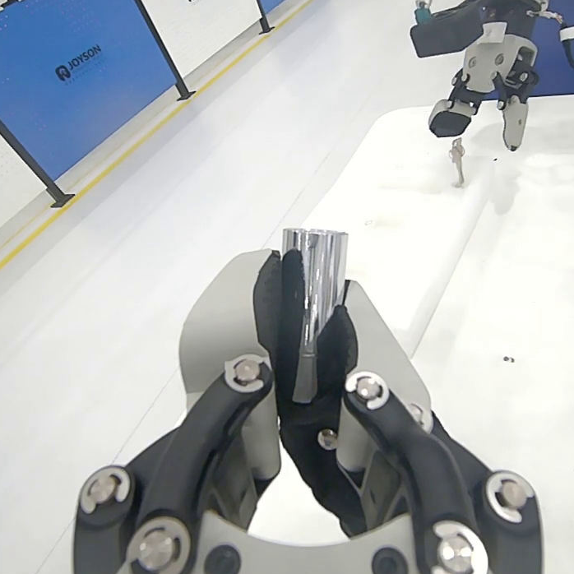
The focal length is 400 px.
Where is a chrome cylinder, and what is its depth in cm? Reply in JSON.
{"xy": [321, 250], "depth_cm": 11.7}
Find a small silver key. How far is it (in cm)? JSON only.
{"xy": [457, 150], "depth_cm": 51.0}
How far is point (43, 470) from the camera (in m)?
1.230
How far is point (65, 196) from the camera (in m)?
2.672
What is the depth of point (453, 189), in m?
0.515
